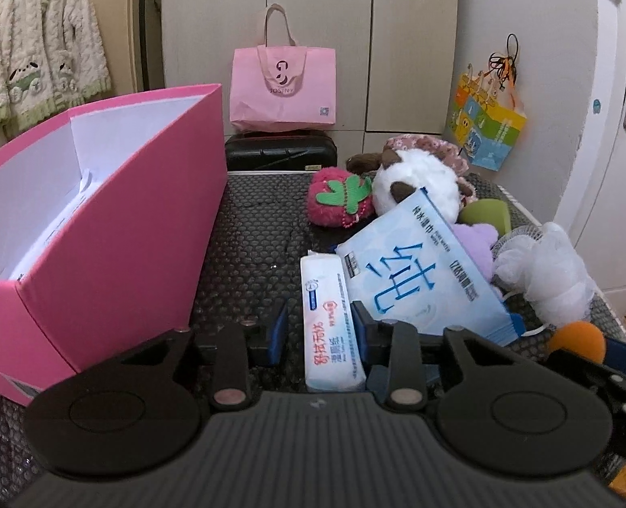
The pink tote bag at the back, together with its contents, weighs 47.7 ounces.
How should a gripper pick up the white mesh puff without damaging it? It should grip the puff gently and lift slowly, so that the soft mesh doesn't snag or tear.
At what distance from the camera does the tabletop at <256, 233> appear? 25.1 cm
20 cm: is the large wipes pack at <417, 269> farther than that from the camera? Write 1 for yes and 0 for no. 0
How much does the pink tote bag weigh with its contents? The pink tote bag and its contents weigh 47.7 ounces.
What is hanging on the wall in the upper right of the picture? It is a colorful yellow, green and blue bag.
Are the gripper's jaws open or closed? The gripper's jaws are open.
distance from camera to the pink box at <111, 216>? 8.3 cm
